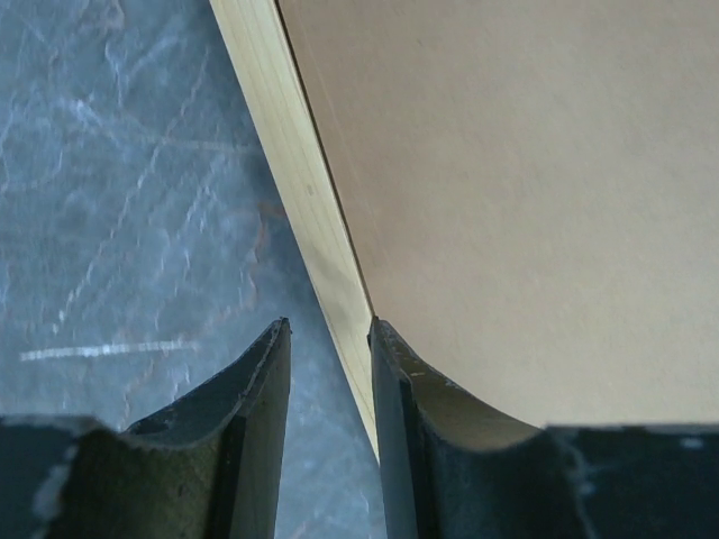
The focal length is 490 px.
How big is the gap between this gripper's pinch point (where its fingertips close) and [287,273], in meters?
0.03

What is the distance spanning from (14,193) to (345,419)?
0.488ft

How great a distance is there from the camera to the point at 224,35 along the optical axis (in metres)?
0.12

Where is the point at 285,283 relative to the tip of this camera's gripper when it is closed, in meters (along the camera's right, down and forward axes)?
(-0.018, -0.014, 0.026)

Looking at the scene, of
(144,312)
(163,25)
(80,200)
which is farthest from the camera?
(144,312)

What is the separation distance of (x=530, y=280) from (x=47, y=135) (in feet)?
0.54

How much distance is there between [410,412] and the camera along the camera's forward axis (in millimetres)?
81

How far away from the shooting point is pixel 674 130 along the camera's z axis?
154mm

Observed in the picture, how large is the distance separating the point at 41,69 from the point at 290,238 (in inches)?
3.52

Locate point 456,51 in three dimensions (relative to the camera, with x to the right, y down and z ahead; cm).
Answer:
(2.8, -6.3, 14.0)

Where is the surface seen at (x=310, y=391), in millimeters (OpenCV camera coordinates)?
(-20, 50, 198)

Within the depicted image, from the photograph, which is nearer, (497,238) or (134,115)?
(134,115)

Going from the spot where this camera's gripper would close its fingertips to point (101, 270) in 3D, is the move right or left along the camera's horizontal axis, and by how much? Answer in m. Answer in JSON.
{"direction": "left", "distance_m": 0.082}

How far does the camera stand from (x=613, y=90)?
147 millimetres

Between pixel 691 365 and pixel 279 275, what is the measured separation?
16.4cm

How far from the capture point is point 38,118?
143 mm

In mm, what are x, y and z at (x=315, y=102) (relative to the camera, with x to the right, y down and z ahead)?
(-13, -49, 142)

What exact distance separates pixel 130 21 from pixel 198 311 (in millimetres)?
96

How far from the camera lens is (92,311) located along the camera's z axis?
0.572 feet

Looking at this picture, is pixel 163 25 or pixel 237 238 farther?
pixel 237 238

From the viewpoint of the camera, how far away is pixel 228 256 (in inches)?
6.63

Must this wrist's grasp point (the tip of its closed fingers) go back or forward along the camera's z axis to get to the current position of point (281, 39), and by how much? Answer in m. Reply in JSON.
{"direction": "back", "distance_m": 0.023}

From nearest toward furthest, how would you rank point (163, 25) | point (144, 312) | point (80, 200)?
1. point (163, 25)
2. point (80, 200)
3. point (144, 312)

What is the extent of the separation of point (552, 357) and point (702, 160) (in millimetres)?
83

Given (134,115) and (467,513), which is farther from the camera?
(134,115)

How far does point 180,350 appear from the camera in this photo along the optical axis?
0.607ft

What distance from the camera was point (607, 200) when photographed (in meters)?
0.16
